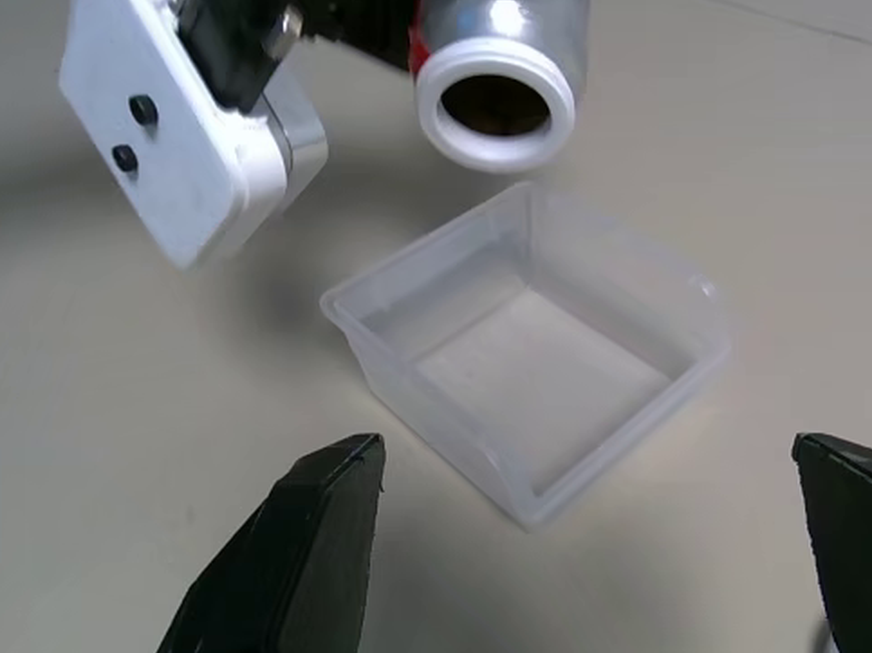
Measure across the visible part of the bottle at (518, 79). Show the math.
Actual size ≈ 5.2 cm
Edges: (414, 79), (584, 79)
Size in pixels = 584 - 414 = 170 px
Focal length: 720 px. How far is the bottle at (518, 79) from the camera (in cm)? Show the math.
Distance from the camera = focal length * actual size / size in pixels = 720 * 5.2 / 170 = 22.0 cm
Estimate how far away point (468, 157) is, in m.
0.232
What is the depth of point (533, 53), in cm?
20.5
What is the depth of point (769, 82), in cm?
41.8
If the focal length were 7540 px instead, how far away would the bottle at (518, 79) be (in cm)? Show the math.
Distance from the camera = focal length * actual size / size in pixels = 7540 * 5.2 / 170 = 230.6 cm
